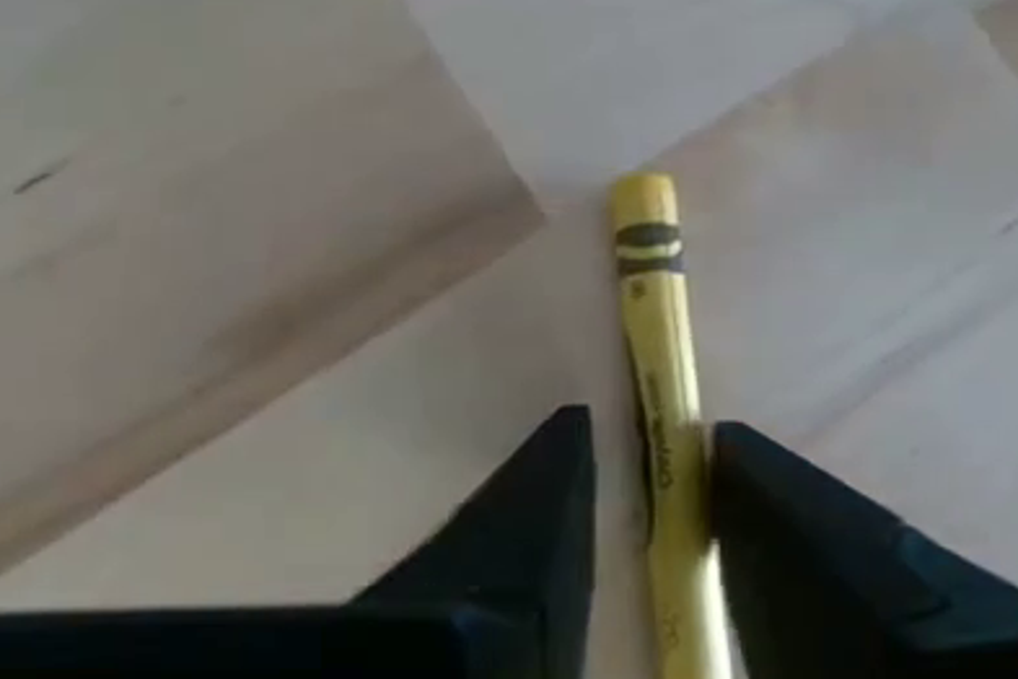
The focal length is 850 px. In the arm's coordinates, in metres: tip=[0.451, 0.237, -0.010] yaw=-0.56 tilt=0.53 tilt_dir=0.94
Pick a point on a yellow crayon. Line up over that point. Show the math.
Yellow crayon: pixel (664, 423)
Going straight down, the gripper lands at: (672, 447)
Gap right in the picture ~ -0.002 m
Gap up in the picture ~ 0.002 m
Picture right, in the arm's axes = (cos(yaw), sin(yaw)) = (cos(-0.56), sin(-0.56)) = (0.847, -0.531)
Picture up, in the arm's axes = (-sin(yaw), cos(yaw)) = (0.531, 0.847)
Move = gap right * picture right + gap up * picture up = -0.002 * (0.847, -0.531) + 0.002 * (0.531, 0.847) = (-0.001, 0.003) m
Goal = tip + move = (0.451, 0.237) + (-0.001, 0.003) = (0.450, 0.240) m
Distance to move = sqrt((-0.001)**2 + 0.003**2) = 0.003 m
Lined up to begin with (within 0.02 m)? 0.003 < 0.02, so yes
